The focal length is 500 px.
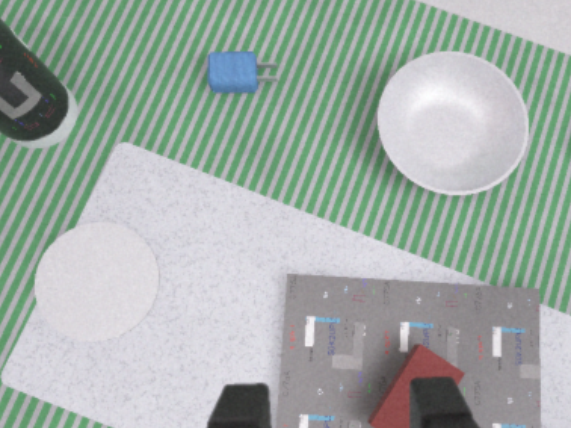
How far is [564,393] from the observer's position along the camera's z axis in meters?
0.374

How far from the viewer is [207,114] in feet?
1.524

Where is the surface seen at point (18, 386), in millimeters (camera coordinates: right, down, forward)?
(-206, 137, 409)

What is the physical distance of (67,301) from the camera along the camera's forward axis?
42.1 centimetres

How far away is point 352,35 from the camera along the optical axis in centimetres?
47.7

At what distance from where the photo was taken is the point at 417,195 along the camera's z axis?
0.431 m

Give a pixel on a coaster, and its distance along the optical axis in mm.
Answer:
(97, 282), 423 mm

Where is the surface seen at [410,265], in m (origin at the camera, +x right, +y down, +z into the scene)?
(0.107, 0.044, 0.413)

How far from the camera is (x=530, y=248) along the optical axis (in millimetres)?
411

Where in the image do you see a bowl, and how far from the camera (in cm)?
(453,123), 44.3 cm

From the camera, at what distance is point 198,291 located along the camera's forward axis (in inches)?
16.52

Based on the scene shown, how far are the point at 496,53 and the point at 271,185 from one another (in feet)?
0.801

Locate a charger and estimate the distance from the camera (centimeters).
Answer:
(236, 71), 44.8 centimeters

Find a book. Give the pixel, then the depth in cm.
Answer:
(372, 344), 38.8 cm

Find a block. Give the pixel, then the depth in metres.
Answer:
[398,393], 0.353 metres

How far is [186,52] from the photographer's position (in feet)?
1.582
